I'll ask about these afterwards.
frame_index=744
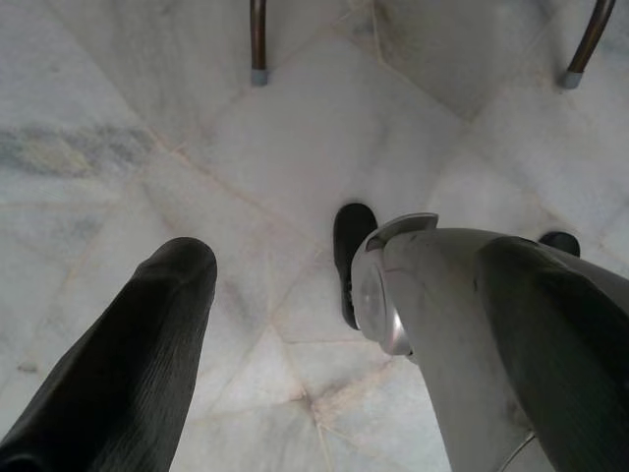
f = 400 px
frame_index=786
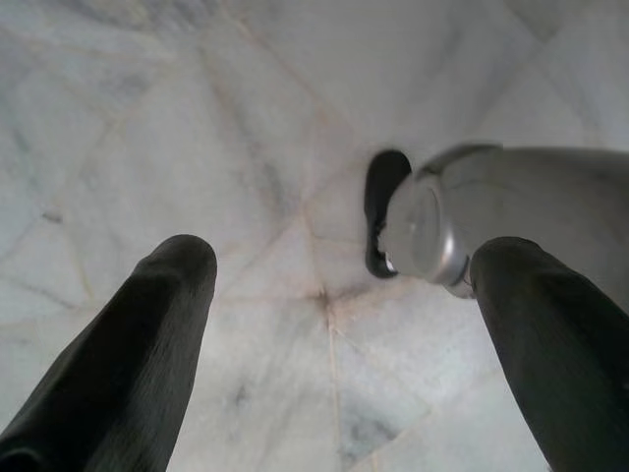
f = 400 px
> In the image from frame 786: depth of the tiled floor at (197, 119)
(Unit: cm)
around 57.5 cm
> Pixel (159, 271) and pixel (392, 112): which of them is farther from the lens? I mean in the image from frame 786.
pixel (392, 112)
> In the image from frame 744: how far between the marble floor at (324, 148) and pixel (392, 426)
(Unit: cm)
around 43.5 cm
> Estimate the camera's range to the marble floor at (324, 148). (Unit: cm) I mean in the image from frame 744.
around 57.9 cm
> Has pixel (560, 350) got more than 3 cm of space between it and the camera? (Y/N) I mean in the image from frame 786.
Y
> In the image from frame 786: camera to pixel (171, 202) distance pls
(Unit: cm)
around 59.0 cm
